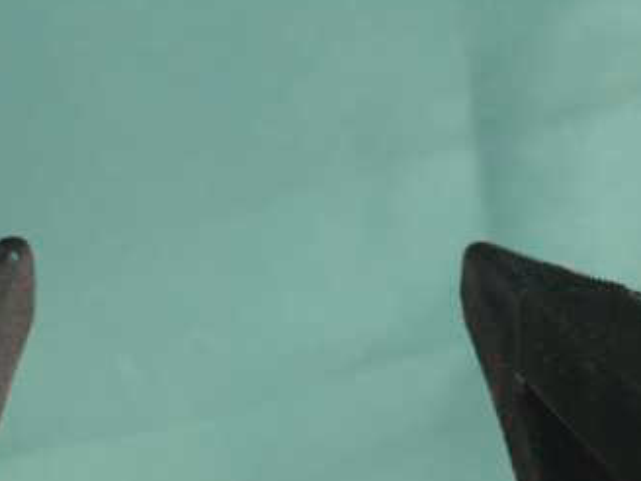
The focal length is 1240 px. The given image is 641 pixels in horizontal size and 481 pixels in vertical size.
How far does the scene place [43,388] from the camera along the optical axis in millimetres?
437

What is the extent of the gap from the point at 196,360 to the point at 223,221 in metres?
0.055

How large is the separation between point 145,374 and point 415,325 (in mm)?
100

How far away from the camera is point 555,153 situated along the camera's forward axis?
17.48 inches

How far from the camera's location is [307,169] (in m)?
0.425

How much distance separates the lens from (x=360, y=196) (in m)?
0.434

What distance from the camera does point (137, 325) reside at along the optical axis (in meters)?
0.435

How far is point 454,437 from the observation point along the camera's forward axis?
485mm

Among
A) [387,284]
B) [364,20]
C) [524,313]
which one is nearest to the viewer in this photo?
[524,313]

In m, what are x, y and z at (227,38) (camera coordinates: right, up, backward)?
(-0.030, 0.065, -0.400)

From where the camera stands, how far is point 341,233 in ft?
1.437

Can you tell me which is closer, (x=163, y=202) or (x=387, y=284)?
(x=163, y=202)

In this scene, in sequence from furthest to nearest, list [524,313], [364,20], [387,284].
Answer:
[387,284] → [364,20] → [524,313]

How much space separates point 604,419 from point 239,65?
30.1 cm

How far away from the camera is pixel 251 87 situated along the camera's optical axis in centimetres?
40.8

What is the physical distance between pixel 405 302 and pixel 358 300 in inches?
0.70

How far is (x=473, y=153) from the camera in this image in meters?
0.437

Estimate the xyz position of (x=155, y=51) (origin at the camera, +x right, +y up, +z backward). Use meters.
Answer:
(-0.053, 0.061, -0.396)

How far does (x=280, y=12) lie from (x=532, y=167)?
0.357 feet

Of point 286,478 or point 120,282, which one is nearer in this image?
point 120,282

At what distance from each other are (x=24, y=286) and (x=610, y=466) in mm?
80

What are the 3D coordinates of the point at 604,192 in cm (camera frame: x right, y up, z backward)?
(10.2, 1.7, -45.5)
